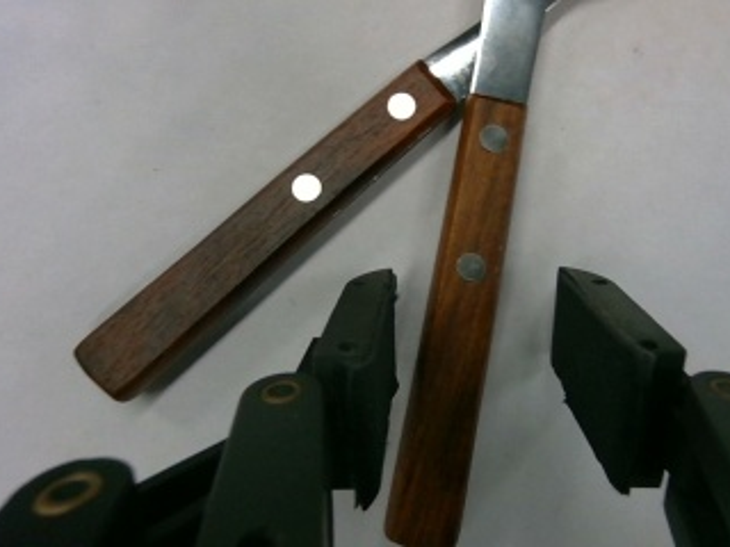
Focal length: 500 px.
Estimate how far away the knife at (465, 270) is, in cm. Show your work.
Actual span ~ 1.4 cm
Edges: (437, 266), (500, 277)
Apparent span = sqrt((500 - 437)**2 + (277 - 266)**2) = 64 px
Distance = focal length * actual span / apparent span = 500 * 1.4 / 64 = 10.9 cm
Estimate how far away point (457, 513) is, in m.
0.105
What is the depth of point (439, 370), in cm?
10.5
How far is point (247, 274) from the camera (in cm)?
10.7
